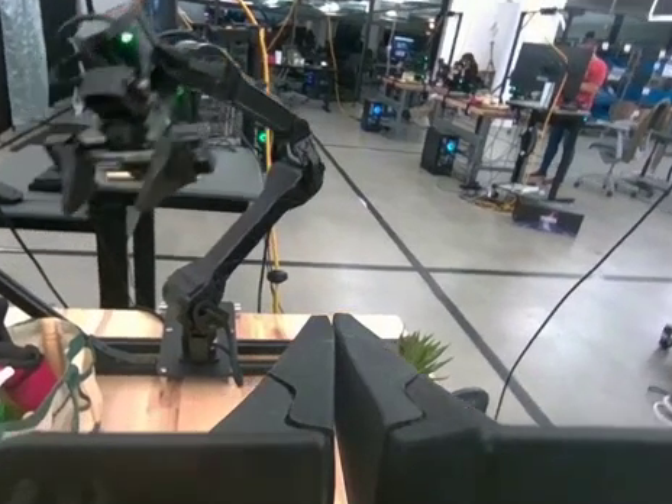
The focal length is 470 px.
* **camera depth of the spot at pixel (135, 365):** 0.71 m
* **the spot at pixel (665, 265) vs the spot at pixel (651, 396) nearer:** the spot at pixel (651, 396)
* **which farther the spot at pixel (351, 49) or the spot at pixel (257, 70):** the spot at pixel (351, 49)
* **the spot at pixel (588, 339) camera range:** 2.78 m
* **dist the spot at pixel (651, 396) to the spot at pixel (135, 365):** 2.52 m
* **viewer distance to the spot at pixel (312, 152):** 0.73 m
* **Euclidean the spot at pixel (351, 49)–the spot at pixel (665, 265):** 4.52 m
